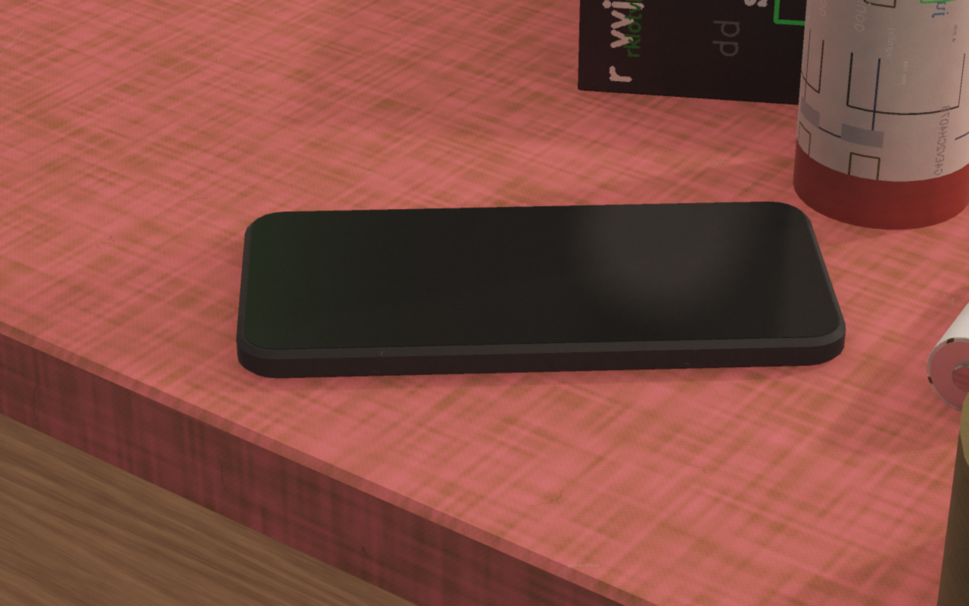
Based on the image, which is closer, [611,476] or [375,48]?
[611,476]

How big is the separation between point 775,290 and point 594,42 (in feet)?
0.45

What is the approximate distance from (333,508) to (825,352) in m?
0.13

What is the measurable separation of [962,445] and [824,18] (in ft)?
0.61

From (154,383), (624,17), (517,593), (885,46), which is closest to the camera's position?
(517,593)

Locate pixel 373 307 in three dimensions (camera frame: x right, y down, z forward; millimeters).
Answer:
(-28, 1, 588)

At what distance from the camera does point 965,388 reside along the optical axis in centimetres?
55.8

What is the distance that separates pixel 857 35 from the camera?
61.5 centimetres

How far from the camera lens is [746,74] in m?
0.70

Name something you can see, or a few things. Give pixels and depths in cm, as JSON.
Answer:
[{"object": "phone", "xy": [534, 290], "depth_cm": 59.6}]

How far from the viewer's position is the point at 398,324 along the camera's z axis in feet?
1.91

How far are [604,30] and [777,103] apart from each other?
0.06 metres

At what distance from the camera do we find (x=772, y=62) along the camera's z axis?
69.8 centimetres

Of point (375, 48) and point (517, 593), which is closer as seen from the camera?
point (517, 593)

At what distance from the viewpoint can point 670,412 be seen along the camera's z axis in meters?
0.56

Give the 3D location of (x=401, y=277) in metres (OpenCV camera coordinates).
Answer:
(-0.021, -0.006, 0.601)

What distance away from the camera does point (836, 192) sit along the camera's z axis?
25.22 inches

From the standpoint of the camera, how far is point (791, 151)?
68.0cm
